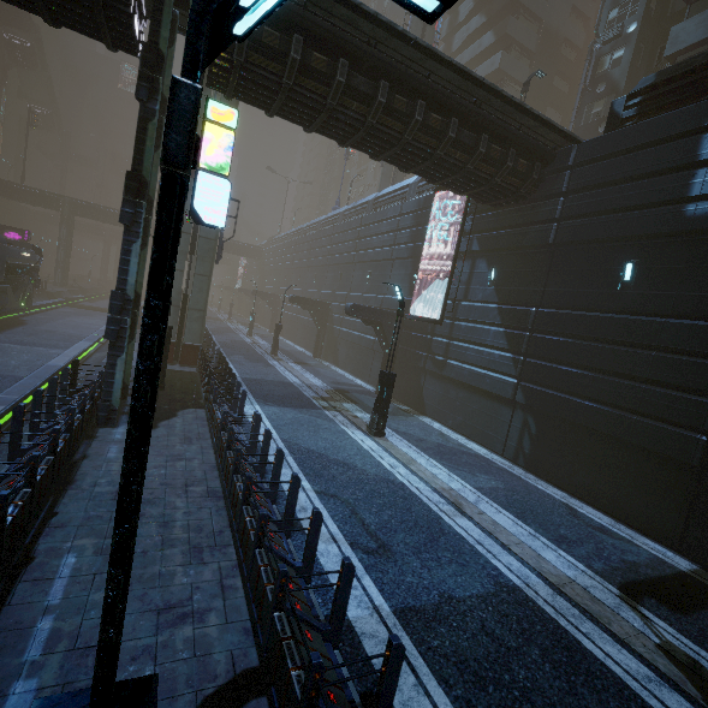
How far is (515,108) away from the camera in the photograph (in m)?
12.9

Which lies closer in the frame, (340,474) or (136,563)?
(136,563)

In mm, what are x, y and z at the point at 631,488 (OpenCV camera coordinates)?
(7950, 3858, 10813)

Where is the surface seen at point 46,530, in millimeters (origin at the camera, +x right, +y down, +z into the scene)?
(-4887, 2816, 6141)

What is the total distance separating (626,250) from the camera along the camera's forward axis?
39.1 ft

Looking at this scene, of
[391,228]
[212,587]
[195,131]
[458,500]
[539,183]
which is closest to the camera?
[195,131]

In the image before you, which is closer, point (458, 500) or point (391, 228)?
point (458, 500)

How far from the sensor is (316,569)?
6449 millimetres

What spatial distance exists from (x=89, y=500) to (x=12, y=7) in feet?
284

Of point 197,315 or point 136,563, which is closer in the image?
point 136,563

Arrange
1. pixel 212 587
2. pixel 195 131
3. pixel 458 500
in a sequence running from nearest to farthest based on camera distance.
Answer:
pixel 195 131 < pixel 212 587 < pixel 458 500

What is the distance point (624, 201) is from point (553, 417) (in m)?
7.28

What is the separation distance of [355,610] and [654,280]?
38.9 ft

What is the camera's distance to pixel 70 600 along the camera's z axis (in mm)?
4960

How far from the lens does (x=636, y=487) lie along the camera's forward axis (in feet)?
35.1

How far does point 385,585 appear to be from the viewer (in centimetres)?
636

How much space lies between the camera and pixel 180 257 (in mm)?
19030

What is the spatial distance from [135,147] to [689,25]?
27538 millimetres

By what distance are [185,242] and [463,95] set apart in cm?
1366

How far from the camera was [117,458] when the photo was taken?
351 inches

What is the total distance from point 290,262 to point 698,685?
46.8 m

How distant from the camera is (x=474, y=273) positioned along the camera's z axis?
18.0m

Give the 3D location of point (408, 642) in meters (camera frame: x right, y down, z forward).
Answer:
(0.76, 4.04, 5.30)
